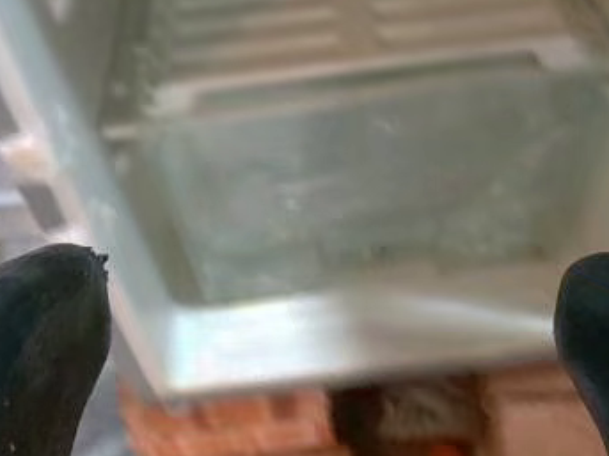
1. Work out which of the surface at [476, 263] and the surface at [370, 176] is closer to the camera. Answer in a sentence.
Pretty sure it's the surface at [370, 176].
2. distance camera the surface at [569, 188]
Answer in a sentence.
It's about 61.5 centimeters away.
3. Of the surface at [13, 59] and the surface at [572, 54], which sits deeper in the scene? Answer in a sentence.
I'd go with the surface at [572, 54].
4. How far does the surface at [89, 25] lie from the point of view of this shot? Answer in a sentence.
The camera is 50.1 centimeters from the surface at [89, 25].
5. Let me know the depth of the surface at [16, 130]. Answer in a sentence.
Its depth is about 40.1 centimeters.
6. In the actual world, the surface at [476, 263] is how far from the surface at [89, 25]? Tell me briefly.
Somewhere around 39.3 centimeters.
